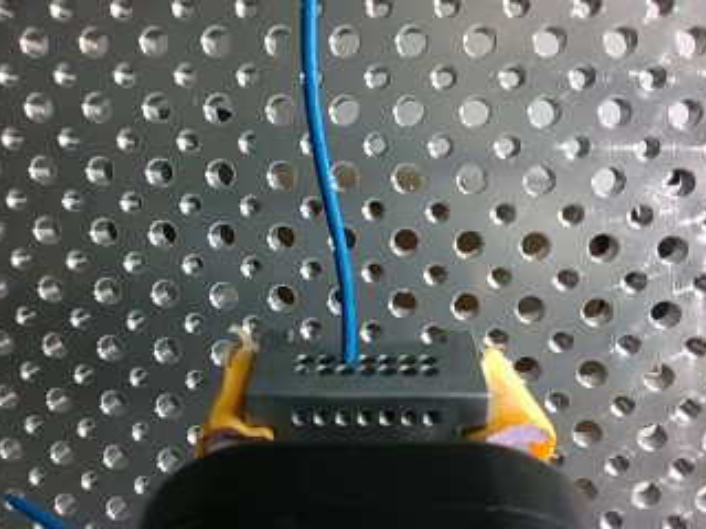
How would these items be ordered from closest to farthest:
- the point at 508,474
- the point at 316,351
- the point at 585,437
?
the point at 508,474 < the point at 316,351 < the point at 585,437

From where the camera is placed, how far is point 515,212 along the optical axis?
0.675 ft

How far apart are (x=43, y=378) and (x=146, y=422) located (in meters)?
0.04

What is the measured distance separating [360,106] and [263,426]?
0.396 feet

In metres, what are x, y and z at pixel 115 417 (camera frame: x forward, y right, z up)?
(0.234, -0.083, -0.054)

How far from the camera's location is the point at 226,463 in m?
0.08

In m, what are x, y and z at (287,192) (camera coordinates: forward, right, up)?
(0.213, -0.021, 0.023)

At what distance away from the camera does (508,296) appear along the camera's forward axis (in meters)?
0.21

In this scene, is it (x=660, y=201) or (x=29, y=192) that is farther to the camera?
(x=29, y=192)

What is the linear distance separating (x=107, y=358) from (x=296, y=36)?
0.13 meters

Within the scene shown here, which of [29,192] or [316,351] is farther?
[29,192]

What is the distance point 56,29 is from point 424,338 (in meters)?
0.15

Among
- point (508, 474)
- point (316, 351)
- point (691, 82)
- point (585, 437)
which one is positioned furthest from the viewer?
point (585, 437)

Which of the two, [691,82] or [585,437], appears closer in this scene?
[691,82]

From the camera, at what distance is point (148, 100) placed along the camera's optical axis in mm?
214

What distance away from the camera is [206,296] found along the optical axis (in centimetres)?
22.2

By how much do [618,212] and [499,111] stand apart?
0.156ft

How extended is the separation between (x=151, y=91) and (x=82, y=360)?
0.10 meters

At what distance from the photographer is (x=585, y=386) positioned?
0.21 metres

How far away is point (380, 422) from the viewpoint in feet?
0.38

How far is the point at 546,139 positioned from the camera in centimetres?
20.1

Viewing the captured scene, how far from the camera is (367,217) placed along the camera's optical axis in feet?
0.69

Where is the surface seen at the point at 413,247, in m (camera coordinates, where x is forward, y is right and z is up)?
(0.213, 0.019, 0.005)
